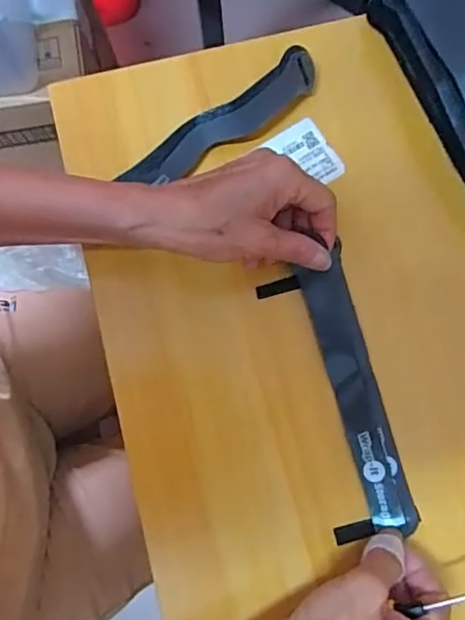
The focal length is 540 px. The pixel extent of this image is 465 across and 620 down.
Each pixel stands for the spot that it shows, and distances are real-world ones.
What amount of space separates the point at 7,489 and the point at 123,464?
0.313 ft

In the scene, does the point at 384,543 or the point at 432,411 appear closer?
the point at 384,543

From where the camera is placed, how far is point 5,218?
306 millimetres

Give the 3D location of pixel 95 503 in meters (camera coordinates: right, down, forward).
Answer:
(-0.106, 0.151, 0.433)

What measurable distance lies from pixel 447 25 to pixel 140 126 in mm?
231

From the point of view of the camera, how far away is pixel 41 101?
2.090ft

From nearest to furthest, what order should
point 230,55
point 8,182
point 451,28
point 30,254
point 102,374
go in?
point 8,182, point 451,28, point 230,55, point 102,374, point 30,254

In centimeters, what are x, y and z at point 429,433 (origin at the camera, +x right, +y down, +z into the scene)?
(13.1, 8.1, 35.0)

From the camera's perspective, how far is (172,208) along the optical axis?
30.2cm

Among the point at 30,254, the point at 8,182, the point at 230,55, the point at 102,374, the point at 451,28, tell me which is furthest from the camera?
the point at 30,254

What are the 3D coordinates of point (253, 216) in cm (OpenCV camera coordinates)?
(1.3, -5.4, 31.2)

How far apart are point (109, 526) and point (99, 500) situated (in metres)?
0.021

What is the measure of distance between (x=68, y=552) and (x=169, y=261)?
0.774 feet

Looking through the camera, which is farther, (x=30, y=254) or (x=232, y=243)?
(x=30, y=254)

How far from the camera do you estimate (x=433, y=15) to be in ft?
1.163

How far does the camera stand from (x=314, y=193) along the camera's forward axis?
32.2 cm

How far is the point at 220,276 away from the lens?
363 mm

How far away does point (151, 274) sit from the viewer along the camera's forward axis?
1.196 feet

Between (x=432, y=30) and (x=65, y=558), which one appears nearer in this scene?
(x=432, y=30)

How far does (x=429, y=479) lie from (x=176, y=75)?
33.1cm

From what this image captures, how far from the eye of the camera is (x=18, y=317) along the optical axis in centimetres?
46.7

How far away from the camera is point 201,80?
40.1cm
